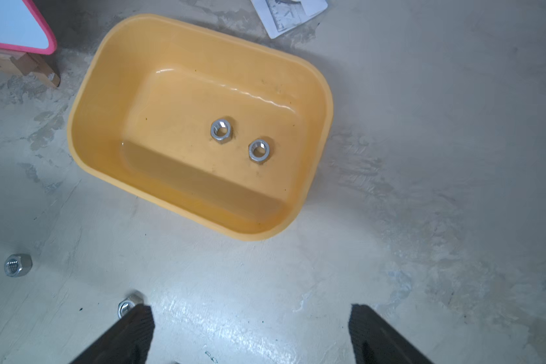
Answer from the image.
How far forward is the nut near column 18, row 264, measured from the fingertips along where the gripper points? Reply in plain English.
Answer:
Along the tool axis, the nut near column 18, row 264 sits beyond the tool tip by 0.142 metres.
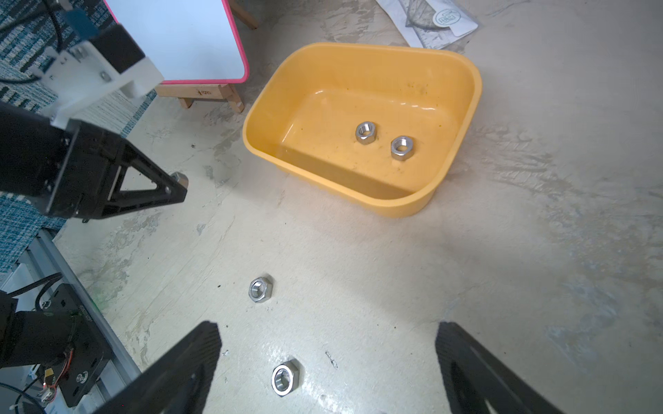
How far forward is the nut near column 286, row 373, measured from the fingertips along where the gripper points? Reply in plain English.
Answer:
Along the tool axis, the nut near column 286, row 373 sits beyond the tool tip by 0.077 metres.
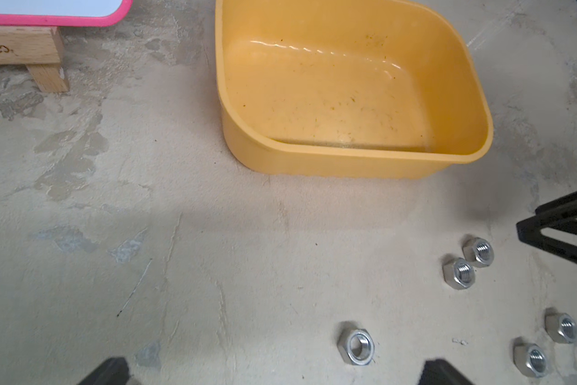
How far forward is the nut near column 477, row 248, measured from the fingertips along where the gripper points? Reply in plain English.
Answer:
Along the tool axis, the nut near column 477, row 248 sits beyond the tool tip by 0.181 metres.
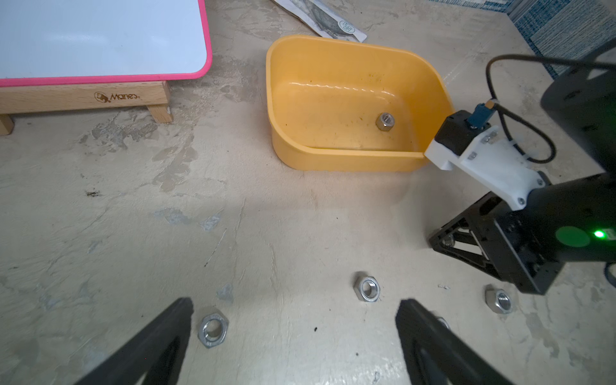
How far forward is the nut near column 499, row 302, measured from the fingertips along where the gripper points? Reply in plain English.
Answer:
Along the tool axis, the nut near column 499, row 302 sits beyond the tool tip by 0.109 metres.
